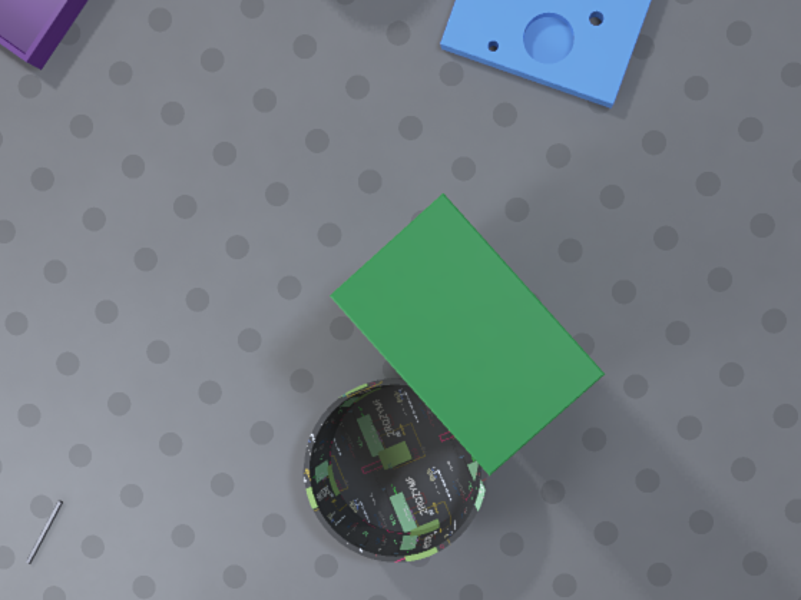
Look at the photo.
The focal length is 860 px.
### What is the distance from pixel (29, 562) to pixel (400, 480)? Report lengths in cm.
27.1 cm

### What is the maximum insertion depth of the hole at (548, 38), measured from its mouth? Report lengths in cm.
0.8 cm

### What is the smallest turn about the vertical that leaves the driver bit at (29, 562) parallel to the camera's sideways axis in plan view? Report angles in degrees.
61 deg

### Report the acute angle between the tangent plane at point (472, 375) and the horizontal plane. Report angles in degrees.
0 deg

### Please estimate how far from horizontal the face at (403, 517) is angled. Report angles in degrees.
0 deg

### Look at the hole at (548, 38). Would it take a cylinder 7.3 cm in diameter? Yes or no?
No

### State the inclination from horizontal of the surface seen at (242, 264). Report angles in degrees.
0 deg

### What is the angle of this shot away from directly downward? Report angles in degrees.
7 deg

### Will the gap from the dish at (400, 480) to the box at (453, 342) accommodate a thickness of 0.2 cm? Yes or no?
Yes

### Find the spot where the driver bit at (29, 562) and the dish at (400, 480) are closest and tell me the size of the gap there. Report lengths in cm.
18.9 cm

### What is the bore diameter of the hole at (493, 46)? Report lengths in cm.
0.8 cm

